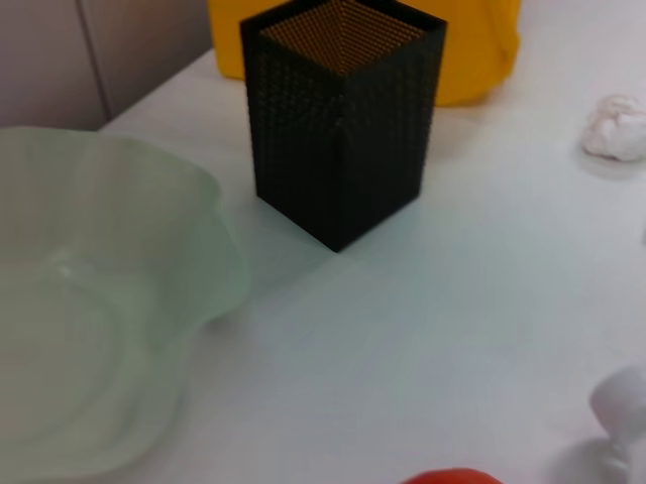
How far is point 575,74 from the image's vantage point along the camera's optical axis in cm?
46.8

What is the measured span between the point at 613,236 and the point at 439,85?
152 millimetres

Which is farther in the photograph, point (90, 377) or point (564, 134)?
point (564, 134)

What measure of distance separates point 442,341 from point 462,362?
0.014 metres

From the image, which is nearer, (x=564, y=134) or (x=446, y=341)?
(x=446, y=341)

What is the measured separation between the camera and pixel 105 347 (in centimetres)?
29.0

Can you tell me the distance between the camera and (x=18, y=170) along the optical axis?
313 mm

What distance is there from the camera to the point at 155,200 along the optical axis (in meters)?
0.309

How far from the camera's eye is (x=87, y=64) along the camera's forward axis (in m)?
0.440

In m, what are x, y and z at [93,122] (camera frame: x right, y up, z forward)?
(-0.165, 0.091, 0.461)

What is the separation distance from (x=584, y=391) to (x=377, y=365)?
0.300 ft

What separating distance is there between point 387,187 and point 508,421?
134mm

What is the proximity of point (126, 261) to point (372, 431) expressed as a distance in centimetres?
15.3

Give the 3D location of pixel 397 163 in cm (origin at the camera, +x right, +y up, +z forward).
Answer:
(4.3, 4.3, 32.6)

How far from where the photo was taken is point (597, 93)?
1.470 feet

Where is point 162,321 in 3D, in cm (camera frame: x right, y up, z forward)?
(-7.4, -3.7, 29.8)

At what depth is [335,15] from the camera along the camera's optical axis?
0.332m

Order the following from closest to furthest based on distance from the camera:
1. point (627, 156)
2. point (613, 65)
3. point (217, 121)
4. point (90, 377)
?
point (90, 377), point (627, 156), point (217, 121), point (613, 65)

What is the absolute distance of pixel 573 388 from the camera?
27.5 cm

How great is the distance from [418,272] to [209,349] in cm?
11.5

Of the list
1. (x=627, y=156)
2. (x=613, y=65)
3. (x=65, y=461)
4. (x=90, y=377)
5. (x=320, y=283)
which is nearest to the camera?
(x=65, y=461)

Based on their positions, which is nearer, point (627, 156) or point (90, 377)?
point (90, 377)

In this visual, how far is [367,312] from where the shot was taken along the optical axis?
0.306 m
